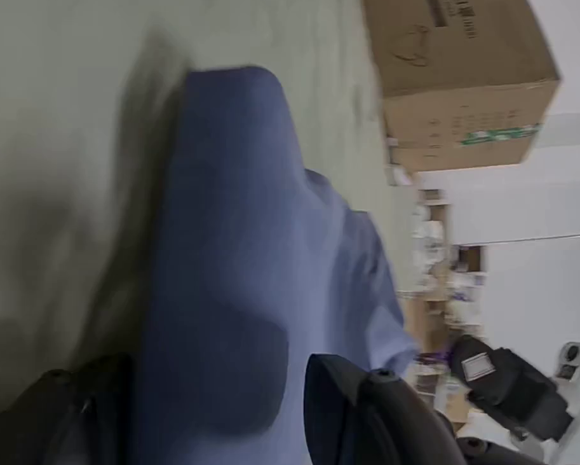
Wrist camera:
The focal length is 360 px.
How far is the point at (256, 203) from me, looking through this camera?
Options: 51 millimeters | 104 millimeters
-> 104 millimeters
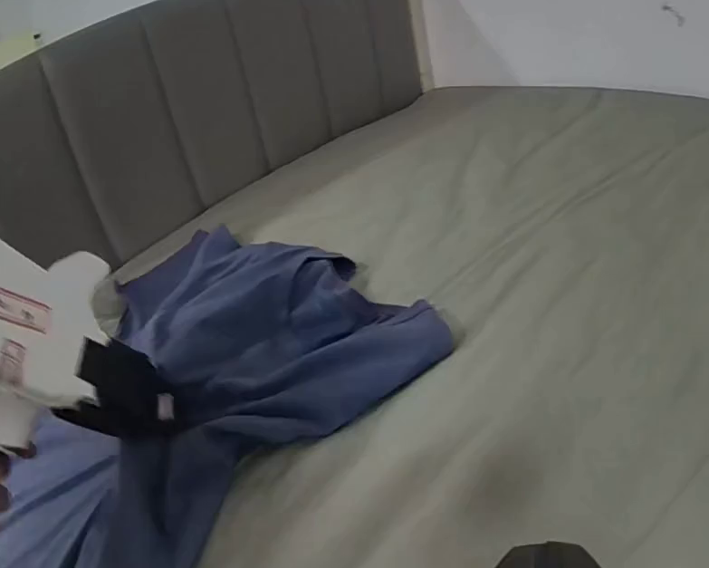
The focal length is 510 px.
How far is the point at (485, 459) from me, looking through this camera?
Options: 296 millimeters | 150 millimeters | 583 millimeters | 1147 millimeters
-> 296 millimeters
